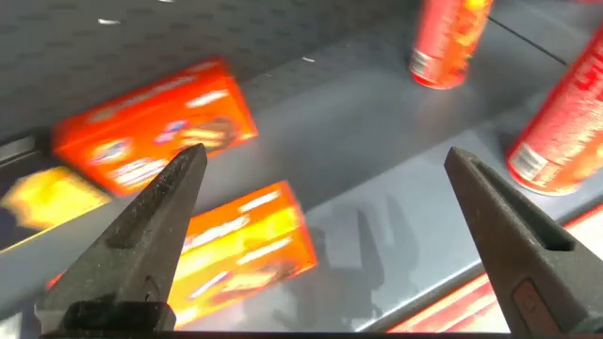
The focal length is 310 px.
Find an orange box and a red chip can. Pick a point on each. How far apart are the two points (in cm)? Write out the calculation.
Orange box: pixel (120, 140), depth ≈ 31.6 cm
Red chip can: pixel (453, 18), depth ≈ 32.1 cm
Gap in the image plane ≈ 37.0 cm
Depth gap = 32.1 - 31.6 = 0.5 cm
Straight-line distance = sqrt(gap in the image plane^2 + depth gap^2) = sqrt(37.0^2 + 0.5^2) = 37.0 cm
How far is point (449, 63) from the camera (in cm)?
36.2
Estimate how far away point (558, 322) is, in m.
0.07
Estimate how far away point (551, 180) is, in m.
0.29
